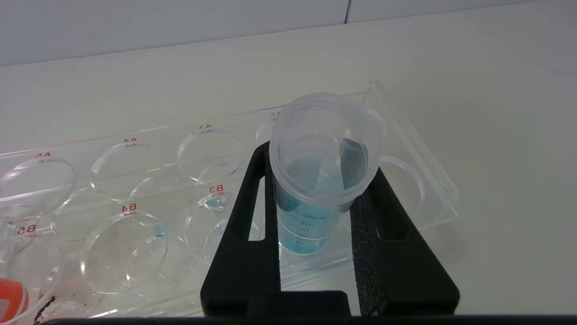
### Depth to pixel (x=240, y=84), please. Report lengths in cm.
Roughly 27.4 centimetres from the viewpoint.

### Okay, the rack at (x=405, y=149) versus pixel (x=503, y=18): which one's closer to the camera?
The nearer one is the rack at (x=405, y=149).

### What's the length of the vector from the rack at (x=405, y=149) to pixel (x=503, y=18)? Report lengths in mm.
Close to 272 millimetres.

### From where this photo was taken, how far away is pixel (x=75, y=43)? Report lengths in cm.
27.6 centimetres, roughly.

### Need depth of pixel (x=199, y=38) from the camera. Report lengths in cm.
I'd say 30.3 centimetres.

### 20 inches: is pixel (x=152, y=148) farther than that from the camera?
no

